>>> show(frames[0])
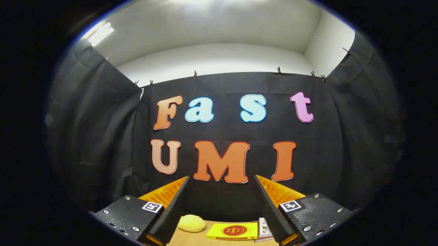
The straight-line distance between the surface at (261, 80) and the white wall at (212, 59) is 1375 mm.
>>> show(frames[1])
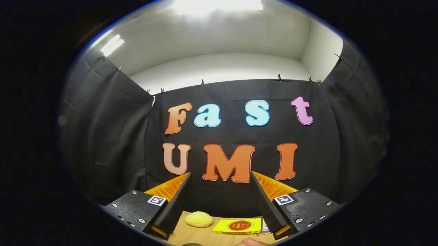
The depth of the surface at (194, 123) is 966 mm.
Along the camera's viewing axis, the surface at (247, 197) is 631 mm out.
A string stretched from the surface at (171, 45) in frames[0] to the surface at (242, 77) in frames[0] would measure 2263 mm.
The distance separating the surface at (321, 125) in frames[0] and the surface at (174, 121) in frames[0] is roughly 1187 mm.
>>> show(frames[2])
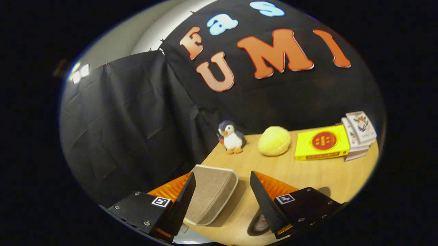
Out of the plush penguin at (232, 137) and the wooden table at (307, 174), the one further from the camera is the plush penguin.
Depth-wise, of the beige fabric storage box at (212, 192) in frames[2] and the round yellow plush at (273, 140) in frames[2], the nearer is the beige fabric storage box.
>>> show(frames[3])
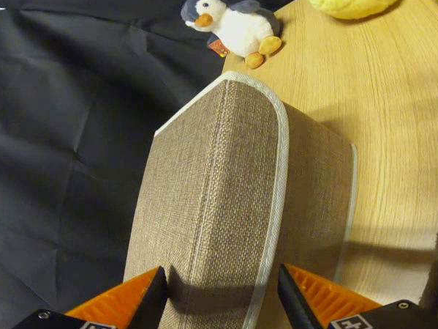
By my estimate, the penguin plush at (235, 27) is 407 mm from the camera.
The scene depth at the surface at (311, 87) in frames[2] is 440 mm.
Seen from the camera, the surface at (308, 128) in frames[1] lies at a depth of 698 mm.
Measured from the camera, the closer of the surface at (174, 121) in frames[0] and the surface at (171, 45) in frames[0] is the surface at (174, 121) in frames[0].
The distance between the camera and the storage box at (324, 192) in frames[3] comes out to 197 mm.
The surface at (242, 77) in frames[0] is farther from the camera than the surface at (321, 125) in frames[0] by 327 mm.
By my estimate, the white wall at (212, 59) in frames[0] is 1902 mm from the camera.
